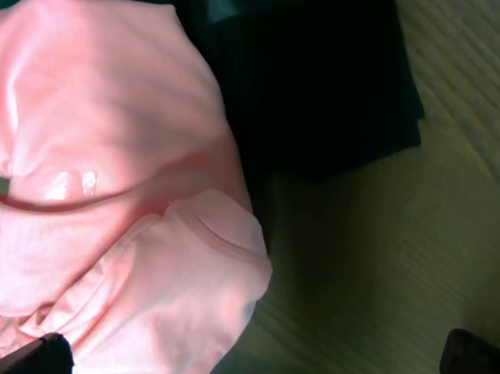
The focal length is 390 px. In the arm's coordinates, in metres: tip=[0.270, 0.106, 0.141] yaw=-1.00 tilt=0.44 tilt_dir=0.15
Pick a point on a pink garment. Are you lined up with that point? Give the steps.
Pink garment: at (121, 238)
Where the gripper would land: (212, 281)
Gap right in the picture ≈ -0.039 m
Gap up in the picture ≈ 0.019 m
Picture right, in the arm's axes = (cos(yaw), sin(yaw)) = (cos(-1.00), sin(-1.00)) = (0.540, -0.841)
Picture up, in the arm's axes = (-sin(yaw), cos(yaw)) = (0.841, 0.540)
Move = gap right × picture right + gap up × picture up = -0.039 × (0.540, -0.841) + 0.019 × (0.841, 0.540) = (-0.005, 0.043) m
Target = tip + move = (0.270, 0.106) + (-0.005, 0.043) = (0.265, 0.149) m
Distance to move = √((-0.005)² + 0.043²) = 0.043 m
Lined up (within 0.02 m)? 0.043 ≥ 0.02, so no
